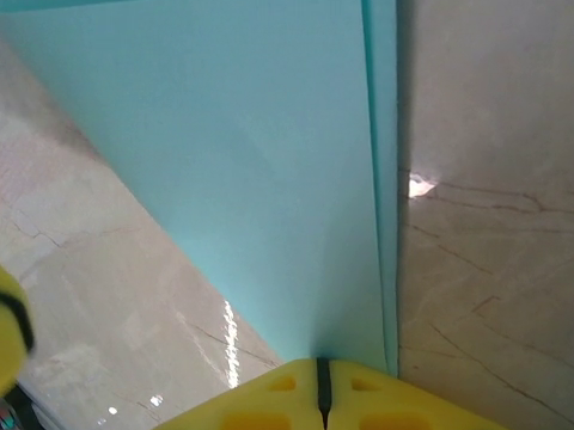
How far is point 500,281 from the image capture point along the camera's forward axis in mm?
61

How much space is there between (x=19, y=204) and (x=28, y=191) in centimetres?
1.4

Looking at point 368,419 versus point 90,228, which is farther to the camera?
point 90,228

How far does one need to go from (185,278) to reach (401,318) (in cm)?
5.8

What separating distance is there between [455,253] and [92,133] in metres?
0.087

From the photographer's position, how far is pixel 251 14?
0.067 m

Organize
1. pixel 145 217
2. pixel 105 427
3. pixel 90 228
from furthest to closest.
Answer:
pixel 105 427 > pixel 90 228 > pixel 145 217

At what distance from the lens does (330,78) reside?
0.063 m

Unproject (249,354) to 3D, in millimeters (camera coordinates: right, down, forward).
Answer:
(-9, 32, 111)

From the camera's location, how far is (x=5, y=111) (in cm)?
14.0

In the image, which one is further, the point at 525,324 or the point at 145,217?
the point at 145,217

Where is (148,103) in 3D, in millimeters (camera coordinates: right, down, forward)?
(-26, -21, 91)

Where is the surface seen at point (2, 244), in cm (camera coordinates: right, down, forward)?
(-11.6, 1.2, 20.0)

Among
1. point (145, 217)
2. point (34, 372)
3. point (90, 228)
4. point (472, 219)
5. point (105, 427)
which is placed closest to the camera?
point (472, 219)

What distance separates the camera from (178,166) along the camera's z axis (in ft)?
0.309

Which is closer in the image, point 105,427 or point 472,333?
point 472,333

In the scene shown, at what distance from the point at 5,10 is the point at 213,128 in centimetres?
6.8

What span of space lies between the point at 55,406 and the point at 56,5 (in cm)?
24.9

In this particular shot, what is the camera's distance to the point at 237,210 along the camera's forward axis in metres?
0.088

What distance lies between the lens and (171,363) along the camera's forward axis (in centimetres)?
14.2

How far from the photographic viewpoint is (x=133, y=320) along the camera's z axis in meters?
0.146

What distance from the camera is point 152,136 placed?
9.5cm

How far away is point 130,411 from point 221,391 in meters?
0.079
